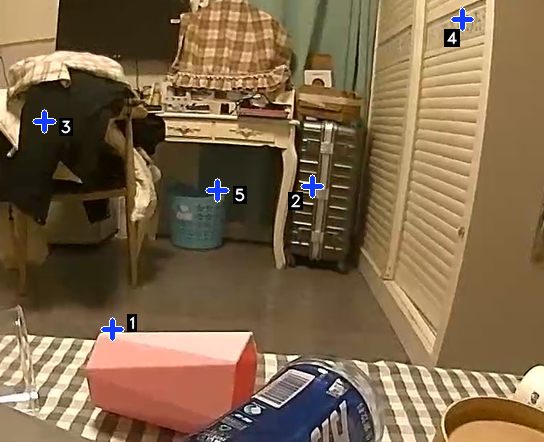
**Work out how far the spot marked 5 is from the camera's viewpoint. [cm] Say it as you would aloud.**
Two hundred sixty-eight centimetres

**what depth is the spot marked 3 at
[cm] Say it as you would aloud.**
One hundred forty-eight centimetres

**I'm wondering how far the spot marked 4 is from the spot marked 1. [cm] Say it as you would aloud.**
One hundred sixty centimetres

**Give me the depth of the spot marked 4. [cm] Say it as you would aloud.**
One hundred fifty-one centimetres

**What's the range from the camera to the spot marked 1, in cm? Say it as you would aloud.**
One hundred sixty-two centimetres

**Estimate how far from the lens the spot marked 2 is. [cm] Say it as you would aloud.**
Two hundred thirty-eight centimetres

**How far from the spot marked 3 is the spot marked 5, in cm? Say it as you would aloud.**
One hundred twenty-eight centimetres

